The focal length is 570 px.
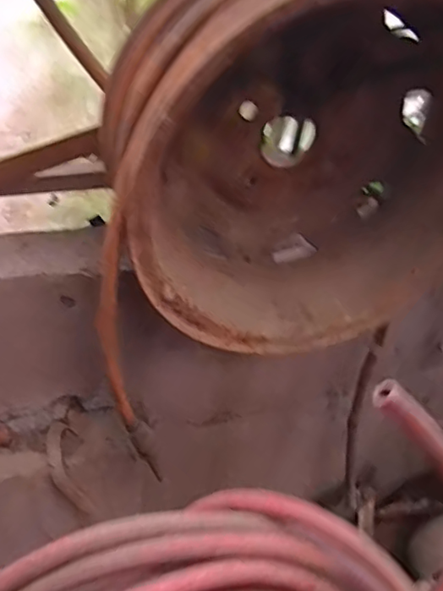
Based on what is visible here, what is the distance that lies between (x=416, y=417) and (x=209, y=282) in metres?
0.306

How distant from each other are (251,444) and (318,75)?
660mm

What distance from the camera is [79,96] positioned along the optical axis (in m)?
0.624

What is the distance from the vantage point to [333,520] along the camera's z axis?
13.04 inches

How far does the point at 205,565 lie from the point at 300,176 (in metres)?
0.403

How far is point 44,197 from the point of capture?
2.279 feet

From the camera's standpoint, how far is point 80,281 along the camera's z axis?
0.637 metres

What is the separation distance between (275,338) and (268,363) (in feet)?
0.885

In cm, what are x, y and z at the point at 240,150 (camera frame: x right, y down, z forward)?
(1.8, -14.2, 54.7)

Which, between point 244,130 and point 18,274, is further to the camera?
point 18,274

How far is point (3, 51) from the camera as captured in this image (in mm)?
591

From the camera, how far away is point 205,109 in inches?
20.24

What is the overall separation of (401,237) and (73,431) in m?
0.466

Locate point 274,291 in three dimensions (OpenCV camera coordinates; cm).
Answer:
(5.6, -0.5, 61.1)

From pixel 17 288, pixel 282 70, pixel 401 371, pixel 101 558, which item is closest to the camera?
pixel 101 558

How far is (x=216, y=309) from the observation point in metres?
0.565

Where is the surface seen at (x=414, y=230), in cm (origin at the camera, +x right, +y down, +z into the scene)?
(19.4, -6.6, 57.7)

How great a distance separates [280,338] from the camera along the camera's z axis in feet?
1.953

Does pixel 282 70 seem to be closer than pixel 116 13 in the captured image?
Yes

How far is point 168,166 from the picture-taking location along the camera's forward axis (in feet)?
1.799

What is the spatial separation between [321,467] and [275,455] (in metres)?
0.119

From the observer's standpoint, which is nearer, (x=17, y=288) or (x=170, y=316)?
(x=170, y=316)

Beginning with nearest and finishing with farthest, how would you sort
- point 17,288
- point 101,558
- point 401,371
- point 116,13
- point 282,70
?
1. point 101,558
2. point 282,70
3. point 116,13
4. point 17,288
5. point 401,371
